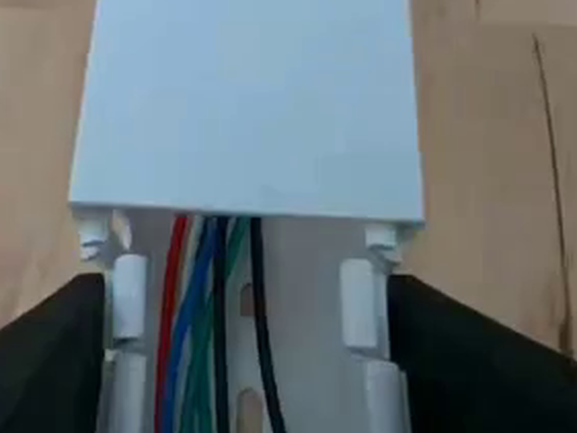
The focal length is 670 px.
Q: Is it more than 21 centimeters from the camera to the surface at (218, 62)? Write 1 for yes and 0 for no.
A: 0
Q: Of the surface at (358, 163) and the surface at (510, 126), which sits deeper in the scene?
A: It's the surface at (510, 126).
Q: Find the distance between the surface at (477, 290) and the camera.
A: That's 12.9 centimeters.
Q: From the camera, how far is the surface at (179, 136)?
A: About 9.8 centimeters.
Q: How much distance separates the camera from the surface at (288, 33)?
A: The surface at (288, 33) sits about 10.6 centimeters away.
Q: Can you tell how far the surface at (370, 413) is from the camera?
A: That's 9.8 centimeters.
